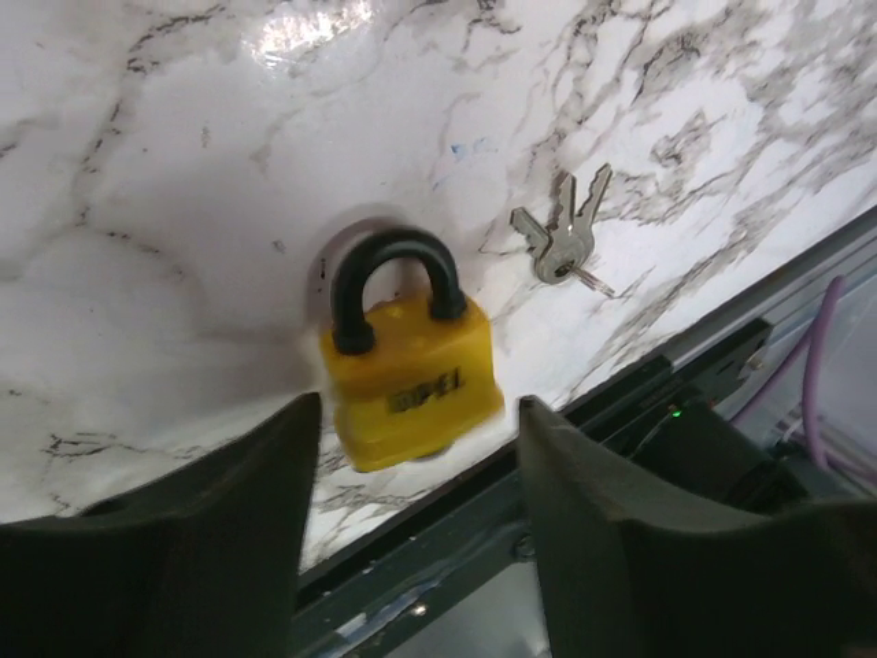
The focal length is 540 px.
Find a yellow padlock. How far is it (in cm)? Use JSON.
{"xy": [409, 362], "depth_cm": 13.8}
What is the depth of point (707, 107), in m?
0.180
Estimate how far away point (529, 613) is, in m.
0.523
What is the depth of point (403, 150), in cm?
12.5
